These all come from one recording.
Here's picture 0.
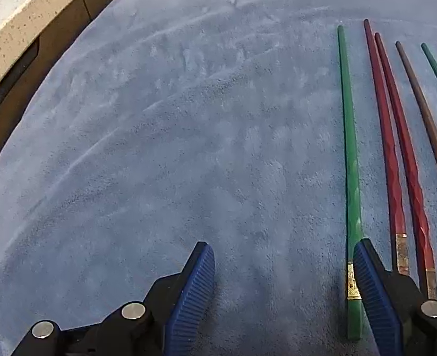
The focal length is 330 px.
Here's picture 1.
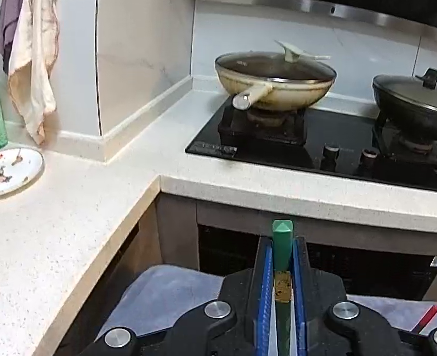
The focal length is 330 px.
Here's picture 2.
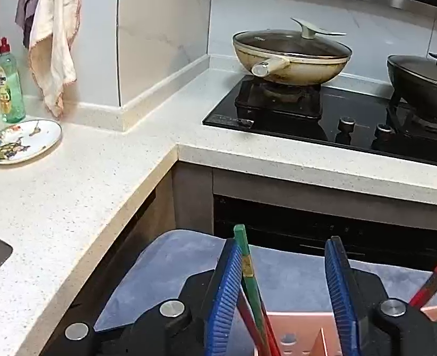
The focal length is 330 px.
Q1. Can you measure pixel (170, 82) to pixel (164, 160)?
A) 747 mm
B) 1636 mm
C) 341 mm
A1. C

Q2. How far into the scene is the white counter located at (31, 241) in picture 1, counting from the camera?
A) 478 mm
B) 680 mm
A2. A

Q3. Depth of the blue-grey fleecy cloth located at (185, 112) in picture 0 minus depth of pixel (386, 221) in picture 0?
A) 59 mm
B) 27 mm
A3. A

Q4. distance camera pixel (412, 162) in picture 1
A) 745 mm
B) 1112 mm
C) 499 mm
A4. A

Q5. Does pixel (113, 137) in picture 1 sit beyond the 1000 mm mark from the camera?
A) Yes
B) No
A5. B

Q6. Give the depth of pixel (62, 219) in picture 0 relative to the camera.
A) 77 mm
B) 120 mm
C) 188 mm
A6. C

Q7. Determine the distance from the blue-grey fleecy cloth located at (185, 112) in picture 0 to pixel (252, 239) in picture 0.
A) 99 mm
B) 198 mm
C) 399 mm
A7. A

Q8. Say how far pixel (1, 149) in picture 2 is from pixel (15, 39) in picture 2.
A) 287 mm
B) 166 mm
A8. A

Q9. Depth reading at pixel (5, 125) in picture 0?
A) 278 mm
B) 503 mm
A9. A

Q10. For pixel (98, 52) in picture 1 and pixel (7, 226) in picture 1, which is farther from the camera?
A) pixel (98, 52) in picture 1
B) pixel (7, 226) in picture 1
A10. A

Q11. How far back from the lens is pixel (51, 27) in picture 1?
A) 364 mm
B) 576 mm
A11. B

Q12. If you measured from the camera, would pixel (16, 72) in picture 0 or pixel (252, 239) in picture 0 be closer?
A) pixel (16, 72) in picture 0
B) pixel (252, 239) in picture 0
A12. B

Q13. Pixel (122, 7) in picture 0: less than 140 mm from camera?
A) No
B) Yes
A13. A

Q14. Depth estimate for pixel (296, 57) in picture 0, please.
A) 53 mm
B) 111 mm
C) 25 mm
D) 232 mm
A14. D

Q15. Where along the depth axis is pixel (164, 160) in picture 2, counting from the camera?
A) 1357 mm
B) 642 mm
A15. B

